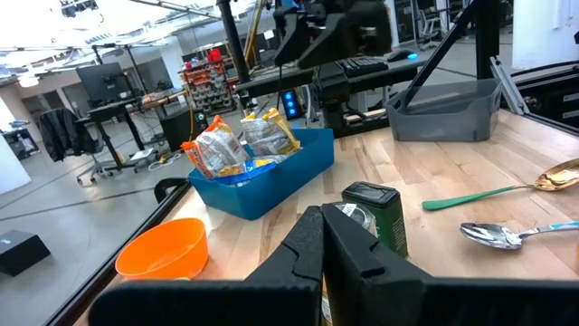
Along the gripper's pointing direction, how far is the fingertip plane from the blue bin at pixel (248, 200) in inches? -> 12.7 inches.
teleop check: sideways distance from claw to the blue bin in inches? -> 3.2 inches left.
